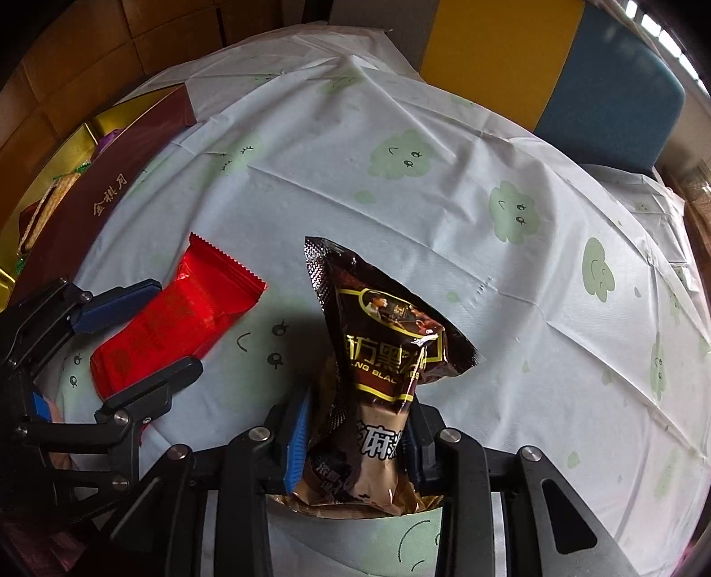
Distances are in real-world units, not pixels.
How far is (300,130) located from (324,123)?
2.2 cm

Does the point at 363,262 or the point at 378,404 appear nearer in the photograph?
the point at 378,404

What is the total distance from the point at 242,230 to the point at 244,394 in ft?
0.309

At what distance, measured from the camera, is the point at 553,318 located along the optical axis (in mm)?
142

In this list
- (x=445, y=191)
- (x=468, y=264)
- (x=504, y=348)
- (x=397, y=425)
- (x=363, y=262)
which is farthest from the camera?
(x=445, y=191)

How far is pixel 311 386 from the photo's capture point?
101 mm

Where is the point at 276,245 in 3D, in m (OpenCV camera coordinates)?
(-0.044, -0.024, 0.150)

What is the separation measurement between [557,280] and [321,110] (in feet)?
0.787

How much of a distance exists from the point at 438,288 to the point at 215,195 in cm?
15.6

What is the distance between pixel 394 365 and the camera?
87 millimetres

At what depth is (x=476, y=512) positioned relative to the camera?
42 millimetres

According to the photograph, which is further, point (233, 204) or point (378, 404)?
point (233, 204)

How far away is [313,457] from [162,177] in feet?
0.781

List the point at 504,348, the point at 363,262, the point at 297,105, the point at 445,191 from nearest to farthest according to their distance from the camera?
the point at 363,262 < the point at 504,348 < the point at 445,191 < the point at 297,105

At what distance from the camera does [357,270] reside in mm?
108

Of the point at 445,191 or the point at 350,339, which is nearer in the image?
the point at 350,339

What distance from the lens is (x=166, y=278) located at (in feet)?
0.450

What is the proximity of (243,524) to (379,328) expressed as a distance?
0.073 meters

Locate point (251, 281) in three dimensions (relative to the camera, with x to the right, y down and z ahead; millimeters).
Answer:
(-50, -4, 126)

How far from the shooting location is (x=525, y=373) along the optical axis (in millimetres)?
126

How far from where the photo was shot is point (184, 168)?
0.183 m

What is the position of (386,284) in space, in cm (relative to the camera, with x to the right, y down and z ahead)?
(1.2, -0.2, 10.6)

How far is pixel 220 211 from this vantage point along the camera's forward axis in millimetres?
160
